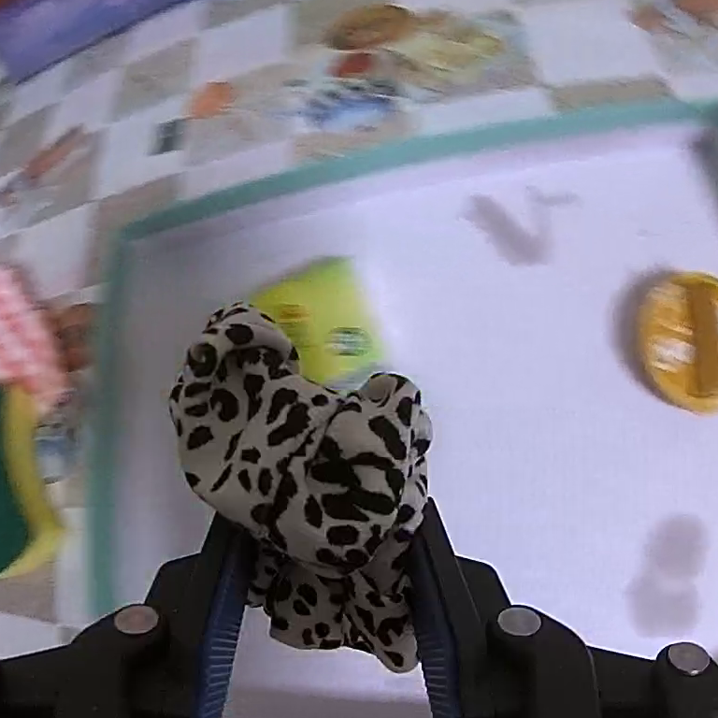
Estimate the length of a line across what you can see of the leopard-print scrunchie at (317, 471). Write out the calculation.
Physical span ≈ 4.4 cm
Edge pixels: (186, 478), (427, 495)
Span in the image = √((427 − 186)² + (495 − 478)²) = 242 px
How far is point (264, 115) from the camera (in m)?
0.300
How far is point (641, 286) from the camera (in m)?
0.202
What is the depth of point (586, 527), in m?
0.185
